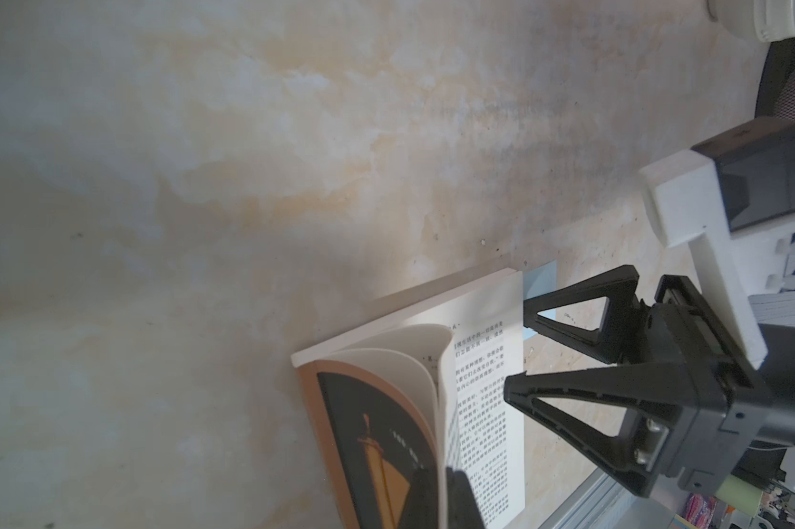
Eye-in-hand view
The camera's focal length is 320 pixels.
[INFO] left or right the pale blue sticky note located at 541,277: right
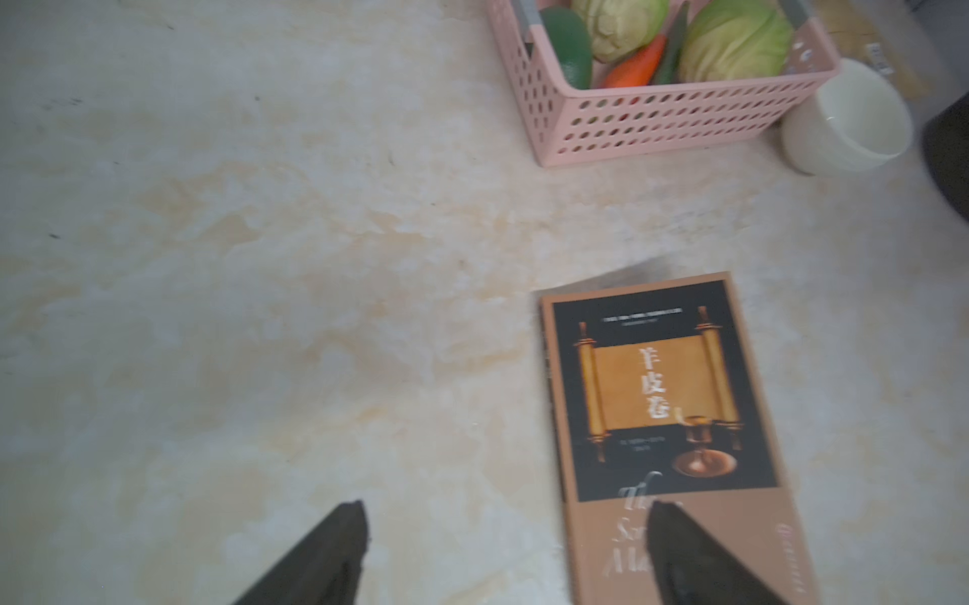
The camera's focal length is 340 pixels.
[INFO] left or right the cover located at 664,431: right
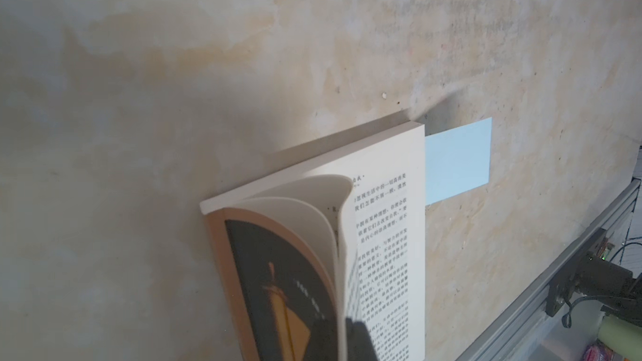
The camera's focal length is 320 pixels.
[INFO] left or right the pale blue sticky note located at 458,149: right
